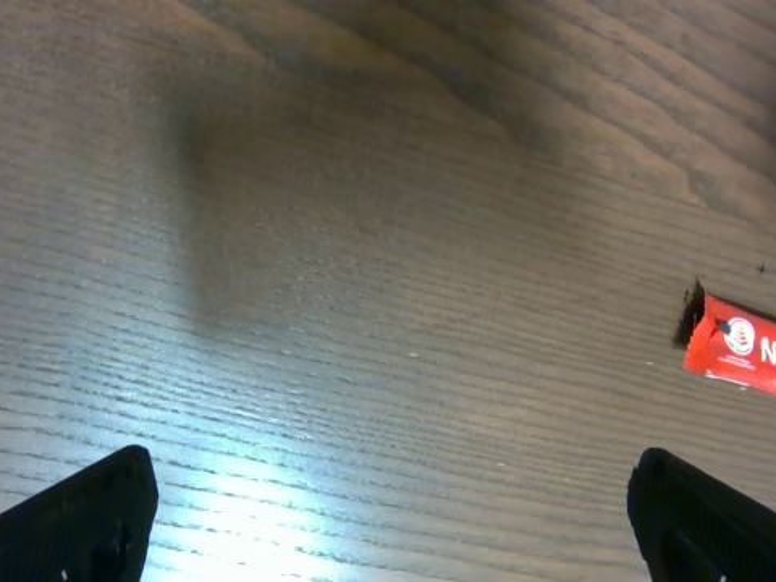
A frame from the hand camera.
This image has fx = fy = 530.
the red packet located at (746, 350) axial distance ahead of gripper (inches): 4.7
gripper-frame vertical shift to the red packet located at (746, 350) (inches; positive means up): -1.9
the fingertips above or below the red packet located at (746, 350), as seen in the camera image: below
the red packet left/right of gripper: right
